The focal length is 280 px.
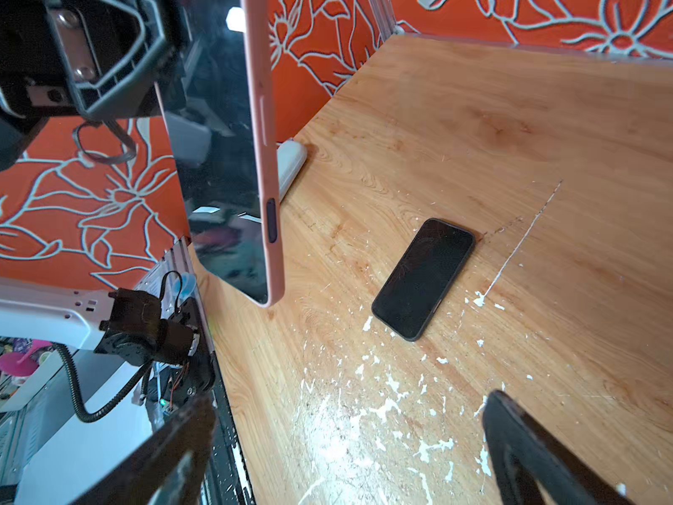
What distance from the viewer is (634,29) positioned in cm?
35.2

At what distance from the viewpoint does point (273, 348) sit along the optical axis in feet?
1.450

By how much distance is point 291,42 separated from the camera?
647mm

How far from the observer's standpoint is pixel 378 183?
485 millimetres

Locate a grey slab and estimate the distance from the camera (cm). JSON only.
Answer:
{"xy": [292, 165], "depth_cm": 58.9}

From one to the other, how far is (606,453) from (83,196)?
88.0 cm

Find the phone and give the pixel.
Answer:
(221, 175)

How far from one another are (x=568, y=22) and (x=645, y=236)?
34.5cm

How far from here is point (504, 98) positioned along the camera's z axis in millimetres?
429

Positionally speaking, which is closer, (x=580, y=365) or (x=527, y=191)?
(x=580, y=365)

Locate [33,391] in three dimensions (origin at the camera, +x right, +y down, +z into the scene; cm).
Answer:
(-76.4, 32.7, 76.2)

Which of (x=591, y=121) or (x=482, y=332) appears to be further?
(x=591, y=121)

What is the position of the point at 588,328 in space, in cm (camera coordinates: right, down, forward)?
(24.1, 6.7, 25.9)

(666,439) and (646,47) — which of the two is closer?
(666,439)

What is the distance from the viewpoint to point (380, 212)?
45.4 cm

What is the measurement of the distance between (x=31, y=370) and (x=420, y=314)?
98.6cm

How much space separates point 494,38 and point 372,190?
0.366 meters

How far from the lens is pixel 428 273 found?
35.7 centimetres

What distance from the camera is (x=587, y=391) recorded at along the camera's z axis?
24.1 centimetres
